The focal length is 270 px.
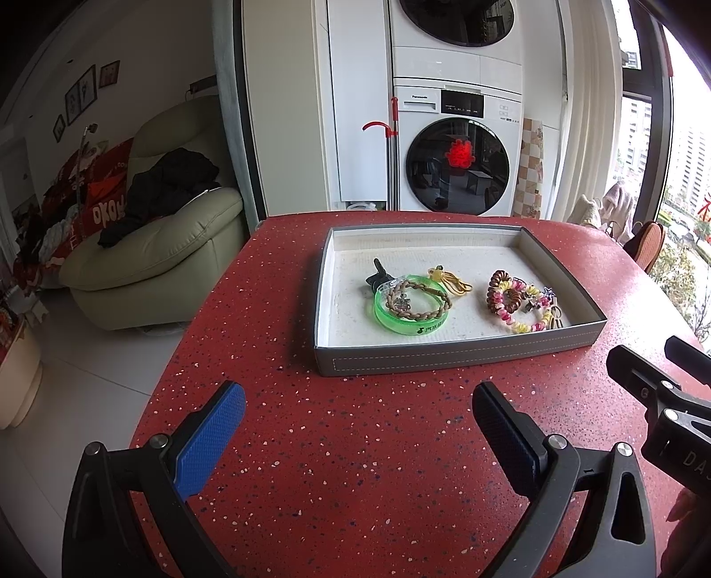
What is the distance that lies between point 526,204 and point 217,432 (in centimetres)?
154.3

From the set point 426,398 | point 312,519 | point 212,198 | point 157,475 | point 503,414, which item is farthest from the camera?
point 212,198

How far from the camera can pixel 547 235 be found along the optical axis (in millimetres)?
410

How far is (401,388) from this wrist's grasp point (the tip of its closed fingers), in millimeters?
92

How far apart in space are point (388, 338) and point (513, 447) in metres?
0.182

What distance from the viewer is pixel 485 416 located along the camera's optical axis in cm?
8.8

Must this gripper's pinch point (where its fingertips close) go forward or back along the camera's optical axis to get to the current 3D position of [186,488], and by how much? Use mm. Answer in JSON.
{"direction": "back", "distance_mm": 78}

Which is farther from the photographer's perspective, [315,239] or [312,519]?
[315,239]

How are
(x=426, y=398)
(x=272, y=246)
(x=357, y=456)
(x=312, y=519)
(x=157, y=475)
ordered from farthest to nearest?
1. (x=272, y=246)
2. (x=426, y=398)
3. (x=357, y=456)
4. (x=312, y=519)
5. (x=157, y=475)

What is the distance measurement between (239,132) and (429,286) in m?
0.963

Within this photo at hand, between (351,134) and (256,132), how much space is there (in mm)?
449

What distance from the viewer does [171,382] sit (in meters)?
0.220

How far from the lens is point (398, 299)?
280 mm

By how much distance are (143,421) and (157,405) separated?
2.4 cm

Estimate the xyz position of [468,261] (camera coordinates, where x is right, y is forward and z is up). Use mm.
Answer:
(146, 341, 57)

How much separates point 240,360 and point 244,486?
0.122 m

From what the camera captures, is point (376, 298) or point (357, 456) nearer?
point (357, 456)

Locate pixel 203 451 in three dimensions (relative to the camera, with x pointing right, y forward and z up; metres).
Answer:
(-0.049, 0.067, -0.046)

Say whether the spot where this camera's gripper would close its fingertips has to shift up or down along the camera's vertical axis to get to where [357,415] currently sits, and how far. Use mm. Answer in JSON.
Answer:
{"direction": "down", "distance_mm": 48}

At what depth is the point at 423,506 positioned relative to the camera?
13.6 cm

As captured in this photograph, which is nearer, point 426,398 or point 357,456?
point 357,456

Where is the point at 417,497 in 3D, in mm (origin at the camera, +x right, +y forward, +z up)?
(38, 142, -124)

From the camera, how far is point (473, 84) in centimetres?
80.8

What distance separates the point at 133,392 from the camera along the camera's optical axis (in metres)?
0.795

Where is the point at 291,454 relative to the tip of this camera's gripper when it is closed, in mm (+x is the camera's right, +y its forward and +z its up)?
(-48, 40, -72)

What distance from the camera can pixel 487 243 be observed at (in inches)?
14.55

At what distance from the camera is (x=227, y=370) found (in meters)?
0.232
